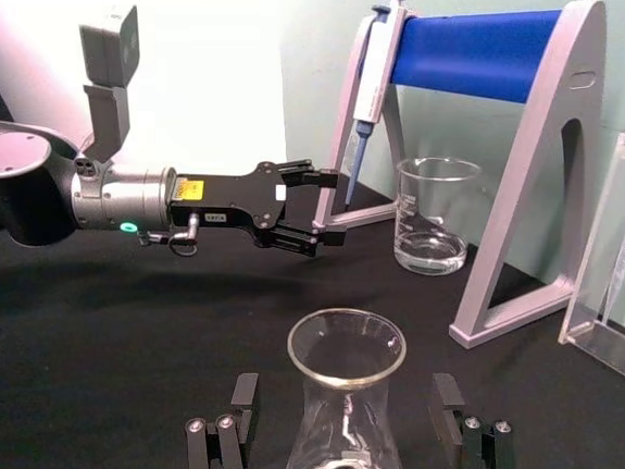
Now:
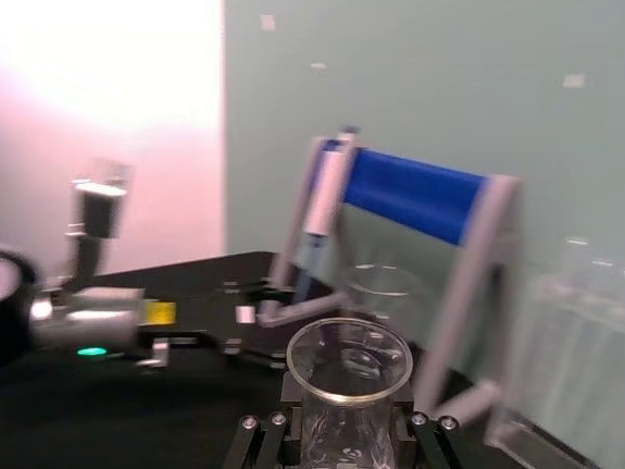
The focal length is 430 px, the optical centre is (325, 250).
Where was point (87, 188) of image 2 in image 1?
[86, 23]
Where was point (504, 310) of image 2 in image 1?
[583, 186]
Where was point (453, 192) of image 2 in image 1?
[519, 37]
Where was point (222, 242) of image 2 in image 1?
hidden
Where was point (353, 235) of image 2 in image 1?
[412, 135]
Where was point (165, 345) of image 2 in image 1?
[195, 220]
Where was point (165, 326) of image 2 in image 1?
[196, 202]
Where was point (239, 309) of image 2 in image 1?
[277, 188]
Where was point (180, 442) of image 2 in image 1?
[224, 326]
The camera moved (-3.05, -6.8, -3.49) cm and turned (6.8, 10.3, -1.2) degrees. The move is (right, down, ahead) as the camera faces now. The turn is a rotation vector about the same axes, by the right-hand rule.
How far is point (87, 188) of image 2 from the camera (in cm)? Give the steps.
Match in image 1: (86, 23)
Lens distortion: small
With the camera's turn undone = (86, 23) rotated by (-6.8, -10.3, 1.2) degrees = (-4, 56)
Disparity in y = 56 - 188 = -132 px
Pixels from centre = 56 - 250 = -194 px
Depth = (focal length * move down - pixels from centre * move ahead) / disparity = (430 * (-6.8) - (-194) * (-3.49)) / (-132) = (-2924 - 677.06) / (-132) = -3601.06 / (-132) = 27.3 cm
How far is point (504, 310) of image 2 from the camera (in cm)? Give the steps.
Match in image 1: (583, 186)
Lens distortion: small
With the camera's turn undone = (583, 186) rotated by (-6.8, -10.3, 1.2) degrees = (486, 245)
Disparity in y = 245 - 310 = -65 px
Pixels from centre = 245 - 250 = -5 px
Depth = (focal length * move down - pixels from centre * move ahead) / disparity = (430 * (-6.8) - (-5) * (-3.49)) / (-65) = (-2924 - 17.45) / (-65) = -2941.45 / (-65) = 45.3 cm
